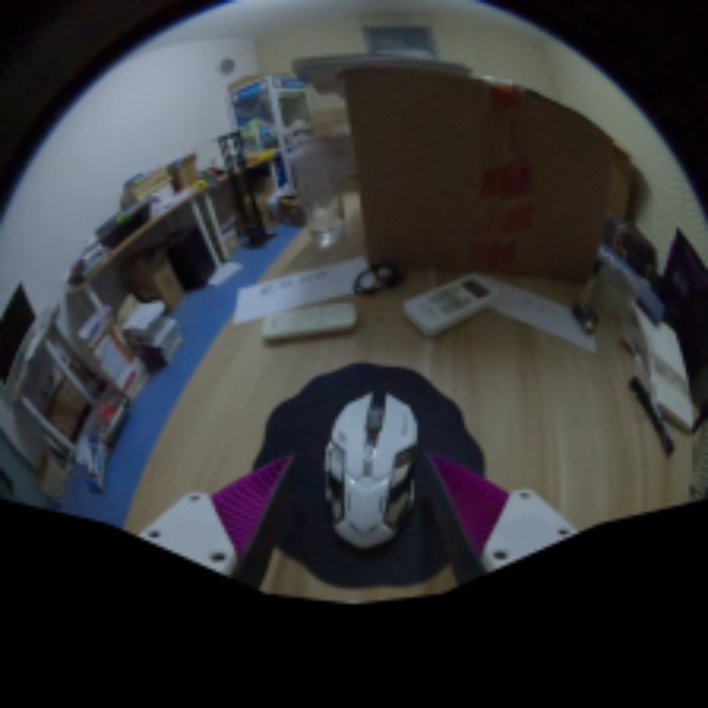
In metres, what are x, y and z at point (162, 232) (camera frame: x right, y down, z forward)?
(-1.584, -1.001, 1.699)

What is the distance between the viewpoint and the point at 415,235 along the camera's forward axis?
0.363 m

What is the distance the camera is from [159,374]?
4.206ft

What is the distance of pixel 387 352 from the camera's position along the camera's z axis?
0.304 metres

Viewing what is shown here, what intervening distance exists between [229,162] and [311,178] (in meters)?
2.188

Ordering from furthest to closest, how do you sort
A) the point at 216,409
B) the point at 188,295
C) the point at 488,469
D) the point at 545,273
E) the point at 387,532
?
the point at 188,295 → the point at 545,273 → the point at 216,409 → the point at 488,469 → the point at 387,532

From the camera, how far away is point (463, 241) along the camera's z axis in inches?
14.02

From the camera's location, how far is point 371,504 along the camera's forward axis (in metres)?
0.149

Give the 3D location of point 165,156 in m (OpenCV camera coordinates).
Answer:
(-1.716, -1.792, 1.511)

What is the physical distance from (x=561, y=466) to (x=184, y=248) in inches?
84.93

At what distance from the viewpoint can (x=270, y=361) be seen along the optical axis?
1.037ft

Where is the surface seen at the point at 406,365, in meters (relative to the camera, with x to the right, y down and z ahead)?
(0.055, 0.012, 0.290)

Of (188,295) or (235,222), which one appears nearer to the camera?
(188,295)

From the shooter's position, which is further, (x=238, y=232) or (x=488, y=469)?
(x=238, y=232)

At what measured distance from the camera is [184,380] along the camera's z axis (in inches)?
48.48

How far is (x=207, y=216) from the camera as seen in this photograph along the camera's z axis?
1.876m

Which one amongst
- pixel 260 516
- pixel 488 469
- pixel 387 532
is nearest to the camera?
pixel 260 516

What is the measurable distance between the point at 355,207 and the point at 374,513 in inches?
27.09

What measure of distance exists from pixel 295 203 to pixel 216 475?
8.468 feet

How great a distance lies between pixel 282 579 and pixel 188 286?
2.196 meters

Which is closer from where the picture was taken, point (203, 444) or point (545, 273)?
point (203, 444)

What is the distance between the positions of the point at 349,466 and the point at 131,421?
5.035ft

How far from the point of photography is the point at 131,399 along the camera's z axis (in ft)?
3.772
